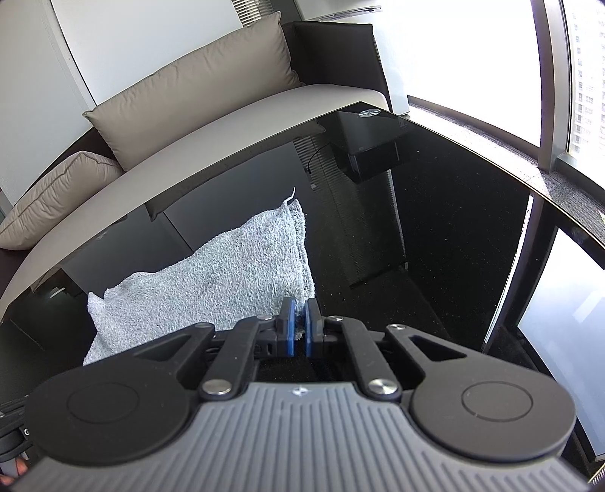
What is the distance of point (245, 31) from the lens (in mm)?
931

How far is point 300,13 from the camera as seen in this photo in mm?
1038

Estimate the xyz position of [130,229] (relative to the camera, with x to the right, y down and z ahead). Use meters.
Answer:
(-0.307, -0.018, 0.442)

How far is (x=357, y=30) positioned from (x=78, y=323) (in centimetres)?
90.9

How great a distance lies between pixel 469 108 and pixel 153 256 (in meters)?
1.457

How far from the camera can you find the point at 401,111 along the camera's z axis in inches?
58.37

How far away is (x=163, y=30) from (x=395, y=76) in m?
1.302

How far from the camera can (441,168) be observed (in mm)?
263

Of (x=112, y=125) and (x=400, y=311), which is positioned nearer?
(x=400, y=311)

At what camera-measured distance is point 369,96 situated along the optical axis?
2.244 ft

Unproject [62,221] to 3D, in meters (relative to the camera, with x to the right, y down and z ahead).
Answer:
(-1.155, -0.088, 1.001)

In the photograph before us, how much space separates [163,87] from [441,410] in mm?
1276

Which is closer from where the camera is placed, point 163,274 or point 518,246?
point 518,246

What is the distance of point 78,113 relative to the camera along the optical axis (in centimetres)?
109.7

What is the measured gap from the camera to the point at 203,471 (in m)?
0.033

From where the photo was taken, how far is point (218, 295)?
0.235 m

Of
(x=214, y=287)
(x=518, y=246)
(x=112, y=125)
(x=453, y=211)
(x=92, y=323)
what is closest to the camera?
(x=518, y=246)

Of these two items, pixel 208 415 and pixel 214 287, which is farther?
pixel 214 287

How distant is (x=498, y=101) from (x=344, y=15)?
2.798 ft

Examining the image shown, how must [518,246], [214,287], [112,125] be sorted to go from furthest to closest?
[112,125]
[214,287]
[518,246]

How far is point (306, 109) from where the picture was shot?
71.8 centimetres

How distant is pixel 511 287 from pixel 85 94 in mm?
1835

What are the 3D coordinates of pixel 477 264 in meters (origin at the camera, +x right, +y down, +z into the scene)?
(0.126, 0.018, 0.171)
